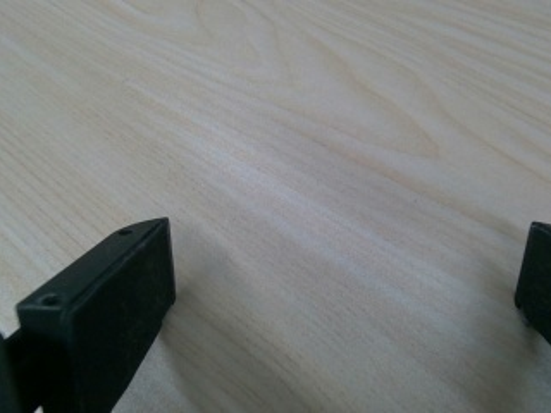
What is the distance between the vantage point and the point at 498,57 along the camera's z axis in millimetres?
133

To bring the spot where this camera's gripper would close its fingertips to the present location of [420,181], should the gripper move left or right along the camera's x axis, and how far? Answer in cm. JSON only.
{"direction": "right", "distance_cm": 2.6}

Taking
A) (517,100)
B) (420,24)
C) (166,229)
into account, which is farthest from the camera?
(420,24)

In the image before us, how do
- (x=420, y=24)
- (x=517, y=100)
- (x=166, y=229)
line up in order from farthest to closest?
(x=420, y=24) → (x=517, y=100) → (x=166, y=229)

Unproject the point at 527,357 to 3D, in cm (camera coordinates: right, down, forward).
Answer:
(6.3, 3.8, 8.7)

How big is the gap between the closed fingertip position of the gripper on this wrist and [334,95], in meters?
0.050

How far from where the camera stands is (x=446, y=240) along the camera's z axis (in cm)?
10.3

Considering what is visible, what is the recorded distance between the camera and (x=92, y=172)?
0.124m

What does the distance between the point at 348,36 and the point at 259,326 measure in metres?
0.112

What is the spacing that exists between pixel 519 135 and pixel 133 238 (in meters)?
0.120

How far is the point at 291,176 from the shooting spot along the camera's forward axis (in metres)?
0.117

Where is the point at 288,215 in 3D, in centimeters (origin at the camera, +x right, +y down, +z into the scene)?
(0.4, 0.3, 11.1)

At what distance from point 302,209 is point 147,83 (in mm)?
77

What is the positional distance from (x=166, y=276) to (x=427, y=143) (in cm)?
8.9

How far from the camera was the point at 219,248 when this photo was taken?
108 mm

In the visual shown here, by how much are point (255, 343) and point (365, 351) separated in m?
0.028

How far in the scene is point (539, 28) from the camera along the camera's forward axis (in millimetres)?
138

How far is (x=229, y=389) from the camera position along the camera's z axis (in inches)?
3.58

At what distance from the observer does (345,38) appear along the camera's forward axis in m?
0.143

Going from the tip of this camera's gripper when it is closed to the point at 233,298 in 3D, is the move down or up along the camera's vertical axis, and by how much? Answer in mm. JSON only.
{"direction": "down", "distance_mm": 18}

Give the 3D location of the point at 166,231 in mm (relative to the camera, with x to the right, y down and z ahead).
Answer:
(-23, 5, 83)

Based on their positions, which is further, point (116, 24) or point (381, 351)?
point (116, 24)

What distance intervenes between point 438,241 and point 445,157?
3.0cm

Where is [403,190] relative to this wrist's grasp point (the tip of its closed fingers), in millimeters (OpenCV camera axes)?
(21, -11, 0)

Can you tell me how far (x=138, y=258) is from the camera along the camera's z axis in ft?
0.237

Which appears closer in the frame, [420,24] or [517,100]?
[517,100]
